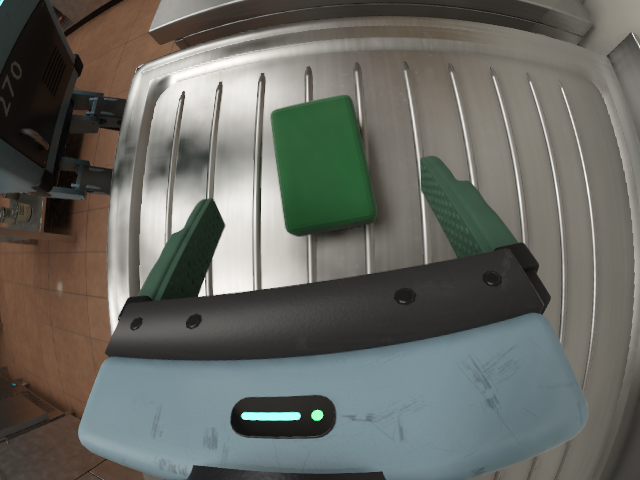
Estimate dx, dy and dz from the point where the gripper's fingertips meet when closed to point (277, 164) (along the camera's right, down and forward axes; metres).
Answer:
(-0.028, -0.029, 0.053)

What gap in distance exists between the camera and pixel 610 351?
0.176 meters

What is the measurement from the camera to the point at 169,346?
0.199 feet

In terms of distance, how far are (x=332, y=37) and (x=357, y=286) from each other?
0.265 metres

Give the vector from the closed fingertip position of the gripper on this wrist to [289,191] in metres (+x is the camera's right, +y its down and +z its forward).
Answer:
(-0.019, -0.008, 0.048)

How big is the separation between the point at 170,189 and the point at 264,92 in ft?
0.413

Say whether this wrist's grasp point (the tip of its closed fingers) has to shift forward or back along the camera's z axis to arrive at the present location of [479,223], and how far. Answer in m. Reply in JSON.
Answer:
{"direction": "back", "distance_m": 0.061}

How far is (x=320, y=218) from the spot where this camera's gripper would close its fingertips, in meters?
0.045

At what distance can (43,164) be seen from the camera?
390 millimetres

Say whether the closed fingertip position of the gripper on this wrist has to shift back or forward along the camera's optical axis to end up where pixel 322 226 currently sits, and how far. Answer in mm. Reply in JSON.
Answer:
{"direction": "forward", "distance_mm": 46}

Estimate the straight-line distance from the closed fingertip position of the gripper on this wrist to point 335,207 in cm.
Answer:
4.5

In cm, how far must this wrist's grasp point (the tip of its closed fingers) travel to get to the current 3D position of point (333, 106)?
8.9

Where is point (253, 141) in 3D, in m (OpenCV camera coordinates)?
(-0.058, -0.086, 0.241)

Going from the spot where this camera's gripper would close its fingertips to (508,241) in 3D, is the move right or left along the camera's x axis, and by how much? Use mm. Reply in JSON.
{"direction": "right", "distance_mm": 63}

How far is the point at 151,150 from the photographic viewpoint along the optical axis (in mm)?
257

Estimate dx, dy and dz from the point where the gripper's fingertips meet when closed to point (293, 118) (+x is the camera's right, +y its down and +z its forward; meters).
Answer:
(-0.018, -0.065, 0.053)

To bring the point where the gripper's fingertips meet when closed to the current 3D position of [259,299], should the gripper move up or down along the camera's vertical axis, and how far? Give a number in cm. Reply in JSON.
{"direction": "down", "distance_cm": 3.9}

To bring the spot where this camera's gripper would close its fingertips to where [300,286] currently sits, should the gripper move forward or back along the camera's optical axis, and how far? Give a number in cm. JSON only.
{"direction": "back", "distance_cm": 8.2}

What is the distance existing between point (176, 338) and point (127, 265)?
23.9 cm

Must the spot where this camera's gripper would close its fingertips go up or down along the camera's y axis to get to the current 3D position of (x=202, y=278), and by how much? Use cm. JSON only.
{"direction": "down", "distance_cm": 4.3}
